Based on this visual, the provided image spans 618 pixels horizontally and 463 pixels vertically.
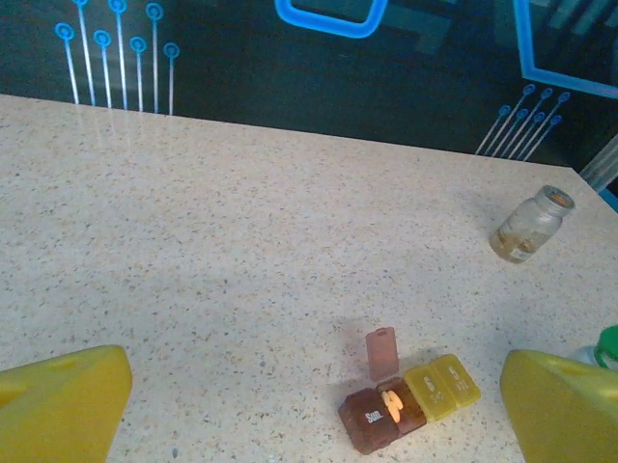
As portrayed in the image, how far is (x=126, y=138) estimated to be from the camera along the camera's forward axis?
444mm

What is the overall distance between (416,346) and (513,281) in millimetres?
183

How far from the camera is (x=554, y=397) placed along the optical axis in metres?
0.074

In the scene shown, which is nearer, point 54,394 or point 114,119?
point 54,394

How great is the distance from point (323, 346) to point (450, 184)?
0.355 m

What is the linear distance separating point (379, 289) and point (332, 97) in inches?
11.28

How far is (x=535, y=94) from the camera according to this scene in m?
0.583

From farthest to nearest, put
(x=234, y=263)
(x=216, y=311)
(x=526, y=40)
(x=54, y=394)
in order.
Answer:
1. (x=526, y=40)
2. (x=234, y=263)
3. (x=216, y=311)
4. (x=54, y=394)

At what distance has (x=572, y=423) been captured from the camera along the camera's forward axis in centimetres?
7.0

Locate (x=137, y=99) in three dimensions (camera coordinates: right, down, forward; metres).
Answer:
(-0.219, -0.168, 0.477)

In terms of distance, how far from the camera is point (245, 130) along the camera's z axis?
521 mm

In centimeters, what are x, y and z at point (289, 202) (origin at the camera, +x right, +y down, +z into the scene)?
(-2.3, -3.4, 44.1)

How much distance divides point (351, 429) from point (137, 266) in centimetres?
22.2

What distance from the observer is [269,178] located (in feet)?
1.515

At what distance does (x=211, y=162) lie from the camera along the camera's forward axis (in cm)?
45.4

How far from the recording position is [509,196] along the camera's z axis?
0.586 metres

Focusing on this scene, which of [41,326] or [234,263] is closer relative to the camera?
[41,326]
